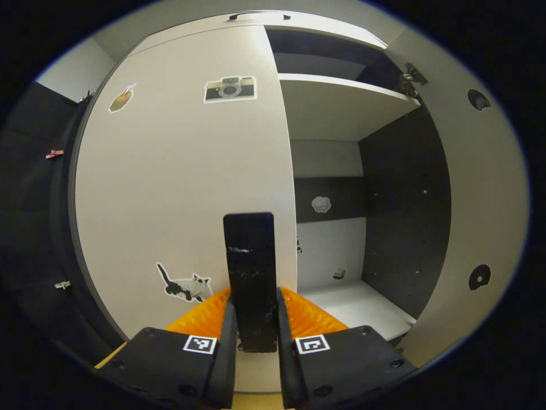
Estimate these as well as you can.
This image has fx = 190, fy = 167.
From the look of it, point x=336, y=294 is 402mm from the camera.
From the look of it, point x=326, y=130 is 365mm from the camera.
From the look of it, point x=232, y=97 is 140mm from the camera.
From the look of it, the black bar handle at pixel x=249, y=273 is 107mm from the camera.
